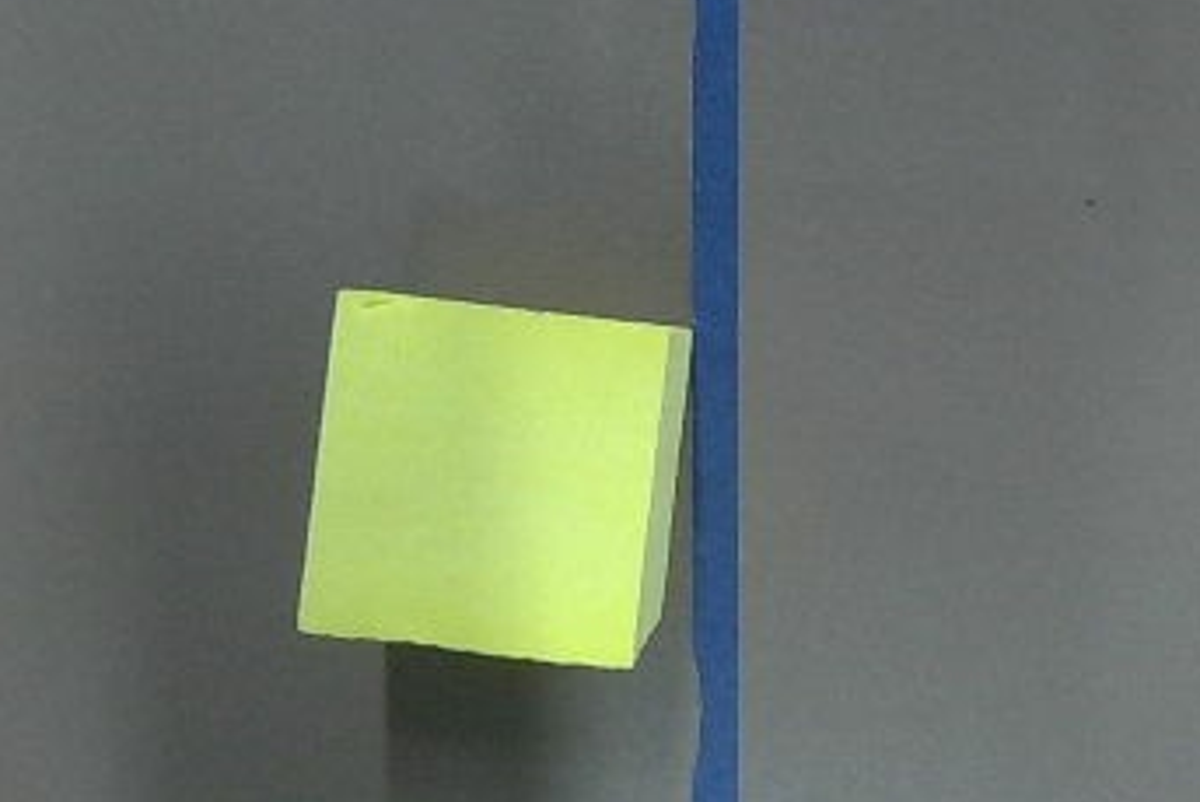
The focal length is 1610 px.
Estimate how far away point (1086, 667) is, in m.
0.35
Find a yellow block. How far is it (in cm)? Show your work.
Location: (498, 443)
Edge pixels: (476, 649), (516, 308)
Size in pixels = sqrt((516 - 476)**2 + (649 - 308)**2) = 343 px
Actual size ~ 6.1 cm
Depth = focal length * actual size / size in pixels = 1610 * 6.1 / 343 = 28.6 cm
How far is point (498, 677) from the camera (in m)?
0.35
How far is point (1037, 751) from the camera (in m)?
0.35
